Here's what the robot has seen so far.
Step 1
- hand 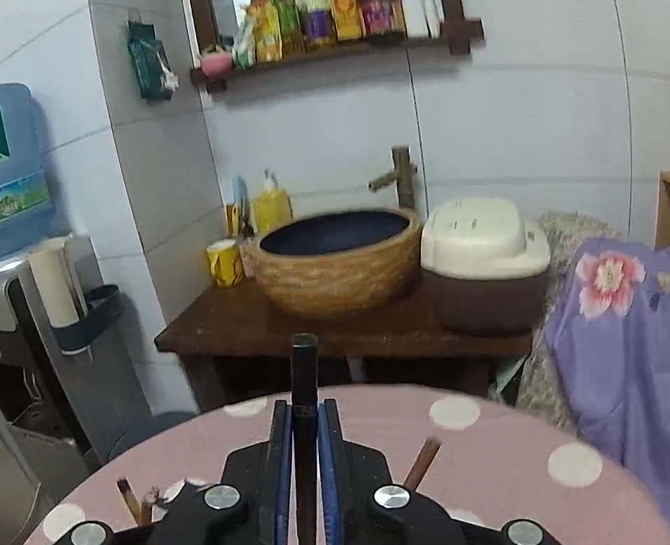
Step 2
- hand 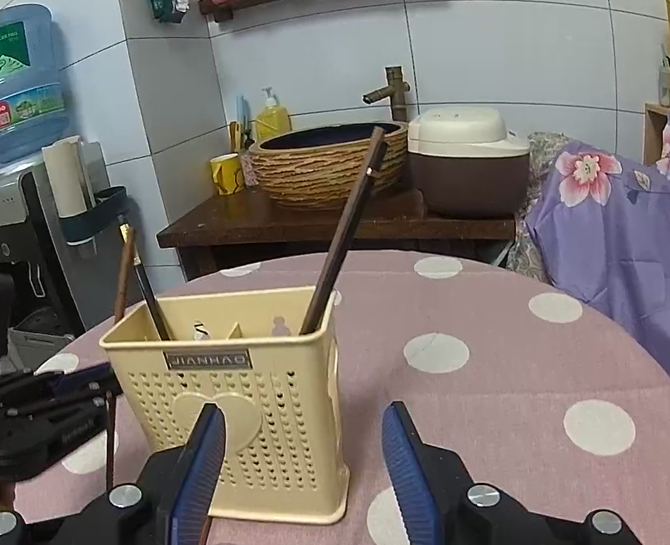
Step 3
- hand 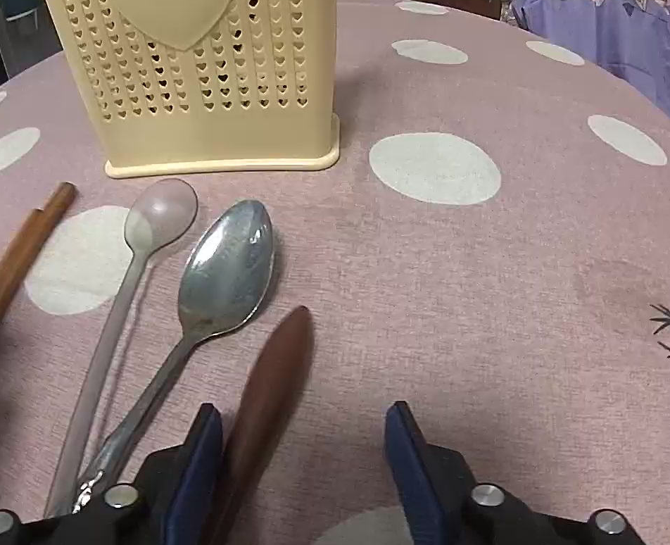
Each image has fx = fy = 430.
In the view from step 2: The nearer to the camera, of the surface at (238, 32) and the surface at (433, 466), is the surface at (433, 466).
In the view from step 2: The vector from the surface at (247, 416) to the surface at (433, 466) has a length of 170 millimetres.
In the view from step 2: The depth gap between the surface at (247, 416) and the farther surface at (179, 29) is 776 millimetres.
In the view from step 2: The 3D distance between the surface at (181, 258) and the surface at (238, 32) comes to 708 millimetres.
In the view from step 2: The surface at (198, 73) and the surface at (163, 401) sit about 1135 millimetres from each other.
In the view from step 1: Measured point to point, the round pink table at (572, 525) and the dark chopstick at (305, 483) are 407 millimetres apart.
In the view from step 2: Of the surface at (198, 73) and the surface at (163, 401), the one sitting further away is the surface at (198, 73).
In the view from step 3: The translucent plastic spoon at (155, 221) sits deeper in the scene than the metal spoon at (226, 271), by 27 millimetres.
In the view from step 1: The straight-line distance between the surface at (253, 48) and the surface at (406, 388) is 876 millimetres.
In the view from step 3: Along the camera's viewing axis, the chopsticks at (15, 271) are 165 millimetres out.
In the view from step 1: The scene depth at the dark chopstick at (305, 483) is 117 millimetres.
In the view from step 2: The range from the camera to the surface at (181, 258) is 1060 millimetres.
